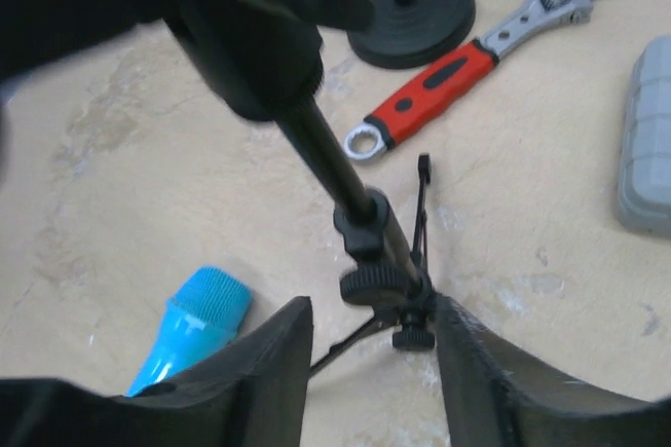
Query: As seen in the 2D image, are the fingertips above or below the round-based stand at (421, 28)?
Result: below
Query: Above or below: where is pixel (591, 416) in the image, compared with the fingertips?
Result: below
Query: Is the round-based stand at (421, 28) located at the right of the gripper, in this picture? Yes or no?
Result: yes
